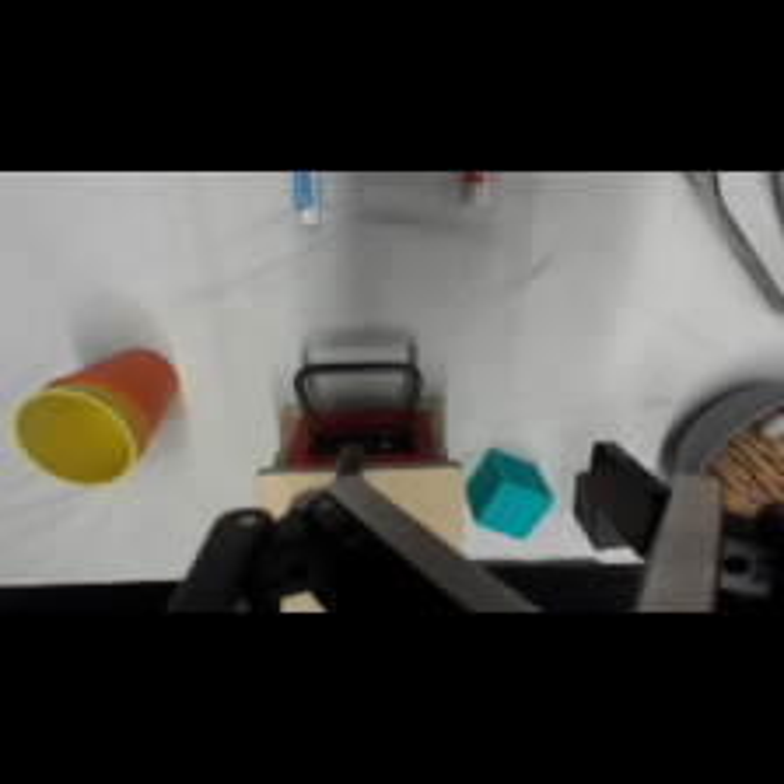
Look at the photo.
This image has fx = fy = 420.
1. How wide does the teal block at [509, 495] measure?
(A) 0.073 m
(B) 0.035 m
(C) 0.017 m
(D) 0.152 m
(A)
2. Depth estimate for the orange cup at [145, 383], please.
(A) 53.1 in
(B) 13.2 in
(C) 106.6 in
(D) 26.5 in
(B)
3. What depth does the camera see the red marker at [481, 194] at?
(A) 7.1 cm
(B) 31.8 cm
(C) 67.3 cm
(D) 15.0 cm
(B)
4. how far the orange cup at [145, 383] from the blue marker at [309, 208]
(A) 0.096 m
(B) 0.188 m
(B)
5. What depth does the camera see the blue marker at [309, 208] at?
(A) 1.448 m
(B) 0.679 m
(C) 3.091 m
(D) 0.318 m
(D)
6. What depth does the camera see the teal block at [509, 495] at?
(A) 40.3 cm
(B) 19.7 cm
(A)
